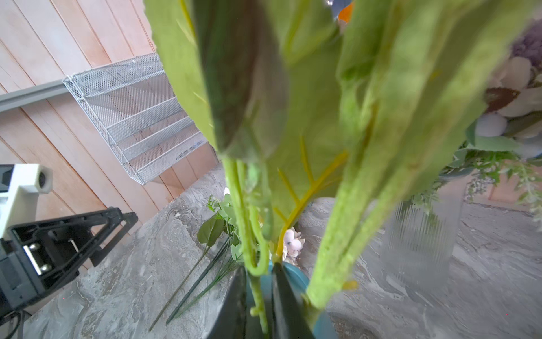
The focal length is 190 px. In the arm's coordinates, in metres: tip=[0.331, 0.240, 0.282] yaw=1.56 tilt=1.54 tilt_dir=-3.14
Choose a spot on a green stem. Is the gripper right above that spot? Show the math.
Green stem: pixel (259, 293)
Spot straight below the gripper: (255, 274)
Offset right in the image: about 0.004 m
Offset up in the image: about -0.012 m
Image right, in the arm's axes = (cos(yaw), sin(yaw)) = (cos(1.56), sin(1.56)) = (0.011, 1.000)
Image up, in the arm's axes = (-sin(yaw), cos(yaw)) = (-1.000, 0.011)
Move = offset right * image right + offset up * image up = 0.004 * (0.011, 1.000) + (-0.012) * (-1.000, 0.011) = (0.012, 0.004) m
Target = tip + move = (0.331, 0.240) + (0.012, 0.004) = (0.343, 0.244) m
Length of the move = sqrt(0.012^2 + 0.004^2) = 0.013 m
Lined up (within 0.02 m)? 0.013 < 0.02, so yes
